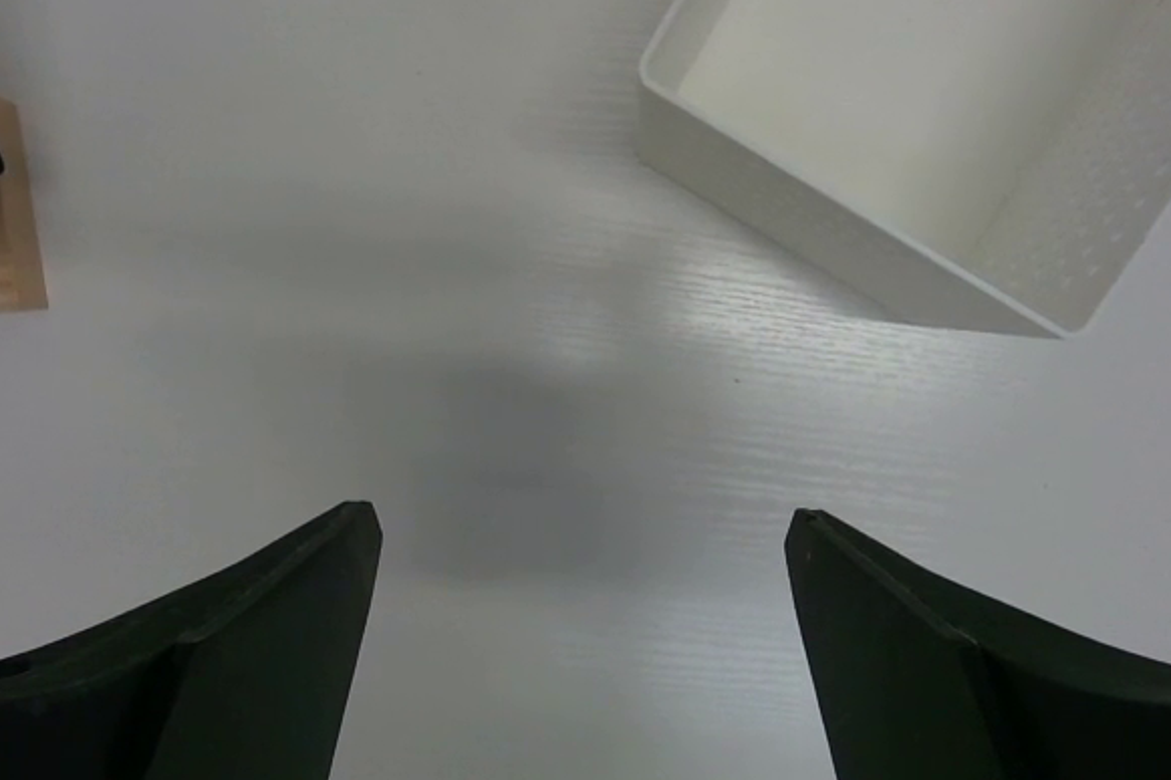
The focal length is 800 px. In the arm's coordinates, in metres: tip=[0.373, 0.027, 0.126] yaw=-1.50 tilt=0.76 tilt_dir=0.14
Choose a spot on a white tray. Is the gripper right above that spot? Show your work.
White tray: pixel (960, 109)
Spot straight below the gripper: (608, 435)
Gap right in the picture ≈ 0.120 m
Gap up in the picture ≈ 0.112 m
Picture right, in the arm's axes = (cos(yaw), sin(yaw)) = (cos(-1.50), sin(-1.50)) = (0.071, -0.997)
Picture up, in the arm's axes = (-sin(yaw), cos(yaw)) = (0.997, 0.071)
Move = gap right × picture right + gap up × picture up = 0.120 × (0.071, -0.997) + 0.112 × (0.997, 0.071) = (0.120, -0.112) m
Target = tip + move = (0.373, 0.027) + (0.120, -0.112) = (0.493, -0.085) m
Length of the move = √(0.120² + (-0.112)²) = 0.164 m
Lined up (within 0.02 m)? 0.164 ≥ 0.02, so no
